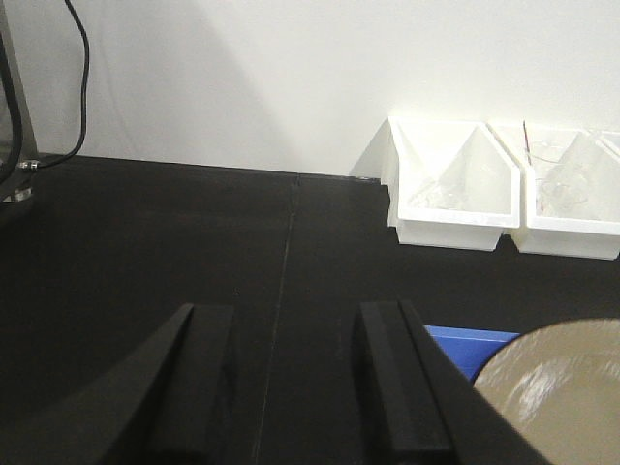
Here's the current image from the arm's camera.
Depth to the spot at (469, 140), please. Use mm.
Depth: 771mm.
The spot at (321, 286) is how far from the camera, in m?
Maybe 0.572m.
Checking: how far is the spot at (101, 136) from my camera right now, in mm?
810mm, roughly.
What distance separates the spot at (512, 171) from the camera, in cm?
Close to 62.3cm.
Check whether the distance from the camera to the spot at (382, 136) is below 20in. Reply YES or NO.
NO
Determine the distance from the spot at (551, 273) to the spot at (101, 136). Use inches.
Around 28.0in, point to point.
